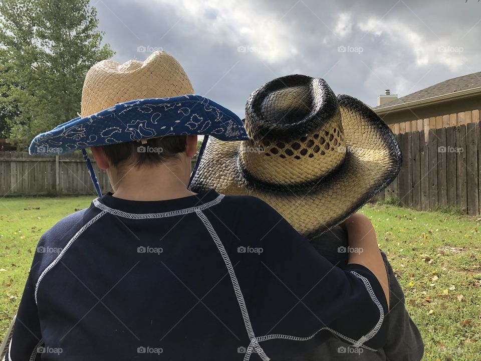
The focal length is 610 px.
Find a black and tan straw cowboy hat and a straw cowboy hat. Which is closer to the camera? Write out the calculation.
Black and tan straw cowboy hat: at (303, 154), depth: about 103.6 cm
Straw cowboy hat: at (138, 109), depth: about 83.4 cm
Depths: 83.4 < 103.6
Closer: straw cowboy hat
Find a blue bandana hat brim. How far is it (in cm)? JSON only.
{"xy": [143, 125], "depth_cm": 84.3}
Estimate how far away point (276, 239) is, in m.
0.808
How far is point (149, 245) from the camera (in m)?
0.804
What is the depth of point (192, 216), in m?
0.817
